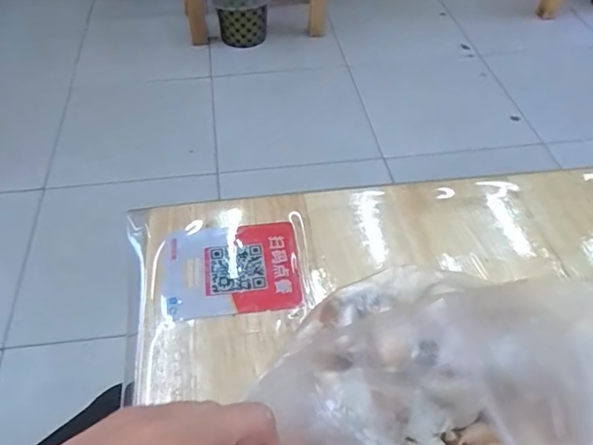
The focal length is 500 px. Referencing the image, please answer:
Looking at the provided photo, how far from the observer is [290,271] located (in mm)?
335

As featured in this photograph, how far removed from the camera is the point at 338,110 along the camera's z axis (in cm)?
197.2

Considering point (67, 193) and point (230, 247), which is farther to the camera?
point (67, 193)

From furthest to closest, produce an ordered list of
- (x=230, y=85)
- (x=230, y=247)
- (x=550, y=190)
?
(x=230, y=85) → (x=550, y=190) → (x=230, y=247)

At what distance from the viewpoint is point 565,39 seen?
7.314 ft

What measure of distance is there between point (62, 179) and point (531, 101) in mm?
1855

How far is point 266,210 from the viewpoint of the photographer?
36.9 centimetres

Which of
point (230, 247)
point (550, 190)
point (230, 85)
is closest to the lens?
point (230, 247)

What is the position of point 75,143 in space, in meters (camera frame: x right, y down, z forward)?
(-0.758, -0.271, 1.653)

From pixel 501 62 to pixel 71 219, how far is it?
179.9 cm

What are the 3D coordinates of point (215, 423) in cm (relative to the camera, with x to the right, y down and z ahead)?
(-3.0, 7.3, 18.2)

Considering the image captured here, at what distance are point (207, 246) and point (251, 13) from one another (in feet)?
5.825

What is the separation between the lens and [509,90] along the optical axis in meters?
2.083

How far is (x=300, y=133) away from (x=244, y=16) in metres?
0.507

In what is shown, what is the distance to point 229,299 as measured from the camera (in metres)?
0.319

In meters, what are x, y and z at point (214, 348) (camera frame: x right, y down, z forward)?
(-0.049, 0.075, 0.296)

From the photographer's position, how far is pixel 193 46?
199.1 centimetres

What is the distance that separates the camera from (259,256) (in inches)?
13.43

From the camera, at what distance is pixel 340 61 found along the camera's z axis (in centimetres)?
192.8

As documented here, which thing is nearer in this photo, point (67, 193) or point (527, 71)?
point (67, 193)

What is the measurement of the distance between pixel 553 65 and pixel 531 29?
0.600 ft

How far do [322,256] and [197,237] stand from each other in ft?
0.292

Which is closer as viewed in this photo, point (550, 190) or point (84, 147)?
point (550, 190)
